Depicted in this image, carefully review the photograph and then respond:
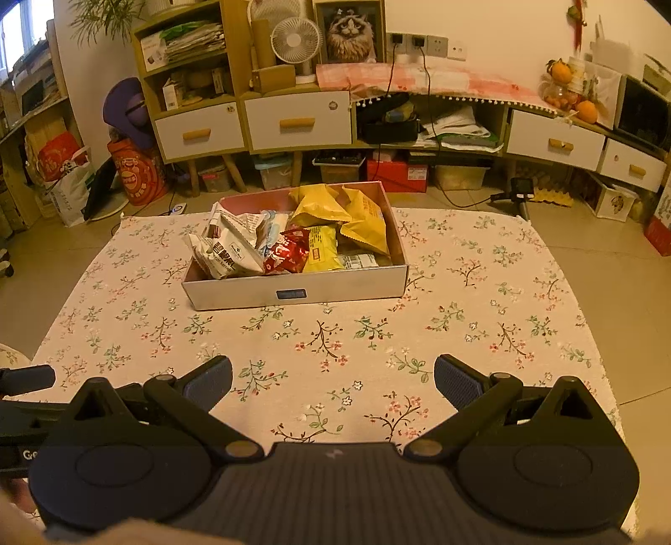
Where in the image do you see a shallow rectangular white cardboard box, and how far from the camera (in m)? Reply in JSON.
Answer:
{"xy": [294, 289], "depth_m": 0.333}

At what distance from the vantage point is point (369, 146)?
1021 mm

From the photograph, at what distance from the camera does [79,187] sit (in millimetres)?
1170

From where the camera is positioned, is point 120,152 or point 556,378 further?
point 120,152

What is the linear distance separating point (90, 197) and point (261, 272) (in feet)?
4.714

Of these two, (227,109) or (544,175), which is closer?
(227,109)

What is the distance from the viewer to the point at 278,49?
885 mm

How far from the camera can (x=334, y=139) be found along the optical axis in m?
1.014

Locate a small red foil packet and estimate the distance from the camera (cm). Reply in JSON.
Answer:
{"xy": [286, 250], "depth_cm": 32.5}

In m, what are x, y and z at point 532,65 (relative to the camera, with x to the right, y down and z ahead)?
(0.857, -0.937, 0.872)

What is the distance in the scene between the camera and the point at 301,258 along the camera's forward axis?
1.083 feet

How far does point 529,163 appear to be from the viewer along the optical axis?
1.003 metres

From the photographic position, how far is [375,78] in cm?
86.2

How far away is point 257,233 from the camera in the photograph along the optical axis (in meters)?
0.384

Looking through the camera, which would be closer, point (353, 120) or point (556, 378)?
point (556, 378)

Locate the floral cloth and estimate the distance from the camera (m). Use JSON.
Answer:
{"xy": [460, 294], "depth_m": 0.349}

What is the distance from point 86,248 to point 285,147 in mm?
1017

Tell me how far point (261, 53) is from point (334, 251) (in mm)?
1005

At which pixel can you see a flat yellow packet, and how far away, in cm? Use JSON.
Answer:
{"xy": [323, 249], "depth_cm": 34.7}

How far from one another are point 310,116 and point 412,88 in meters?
0.360

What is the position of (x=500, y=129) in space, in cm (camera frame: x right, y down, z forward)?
(60.0, -55.5, 90.0)
